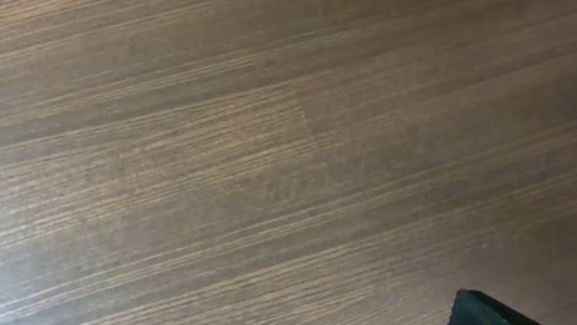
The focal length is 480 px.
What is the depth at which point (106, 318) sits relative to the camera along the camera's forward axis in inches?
11.27

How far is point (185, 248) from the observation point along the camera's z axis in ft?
0.998

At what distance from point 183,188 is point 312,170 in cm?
8.7

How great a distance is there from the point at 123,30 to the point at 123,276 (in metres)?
0.174

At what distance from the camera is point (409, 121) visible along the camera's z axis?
0.351m

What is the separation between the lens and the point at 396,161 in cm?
34.1

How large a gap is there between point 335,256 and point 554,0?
265mm

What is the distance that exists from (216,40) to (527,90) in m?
0.228

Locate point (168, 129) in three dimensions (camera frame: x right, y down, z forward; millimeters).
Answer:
(-82, -23, 321)

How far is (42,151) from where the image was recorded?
0.992 ft

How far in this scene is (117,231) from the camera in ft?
0.982

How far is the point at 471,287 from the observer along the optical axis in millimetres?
329

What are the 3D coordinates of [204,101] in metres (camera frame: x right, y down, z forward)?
(-0.059, -0.043, 0.330)

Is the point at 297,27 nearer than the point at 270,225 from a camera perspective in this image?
No

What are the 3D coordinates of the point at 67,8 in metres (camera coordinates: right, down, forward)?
(-0.164, -0.114, 0.329)

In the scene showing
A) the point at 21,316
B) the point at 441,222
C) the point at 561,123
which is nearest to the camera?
the point at 21,316

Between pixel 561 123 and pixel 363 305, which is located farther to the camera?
pixel 561 123

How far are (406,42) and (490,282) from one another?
174mm

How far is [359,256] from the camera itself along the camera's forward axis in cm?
32.2

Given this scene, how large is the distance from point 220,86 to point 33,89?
13.2 centimetres

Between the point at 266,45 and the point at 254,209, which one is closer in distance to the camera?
the point at 254,209

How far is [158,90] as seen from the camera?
1.069 feet

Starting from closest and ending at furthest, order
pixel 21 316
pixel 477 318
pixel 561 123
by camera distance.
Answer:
pixel 477 318
pixel 21 316
pixel 561 123
